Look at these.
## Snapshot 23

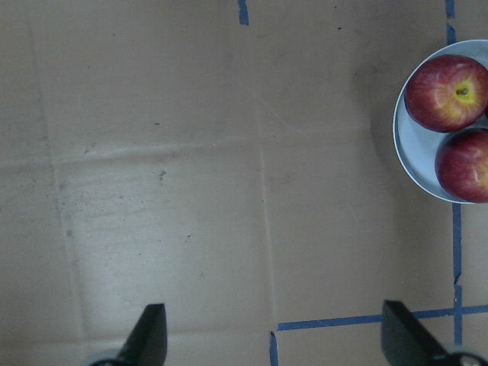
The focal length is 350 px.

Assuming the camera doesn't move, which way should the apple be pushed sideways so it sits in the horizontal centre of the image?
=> left
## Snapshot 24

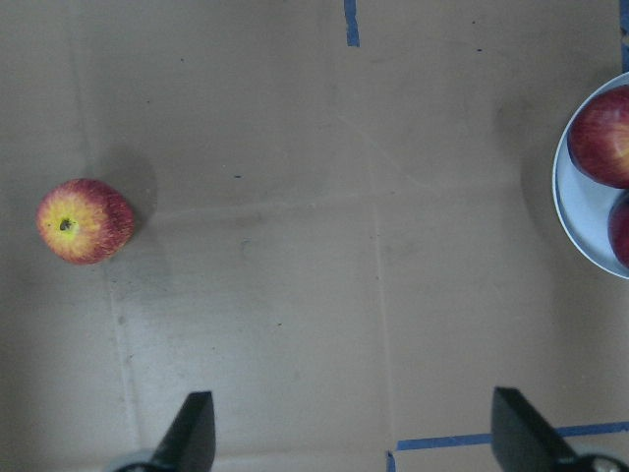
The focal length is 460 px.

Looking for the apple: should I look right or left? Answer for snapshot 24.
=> left
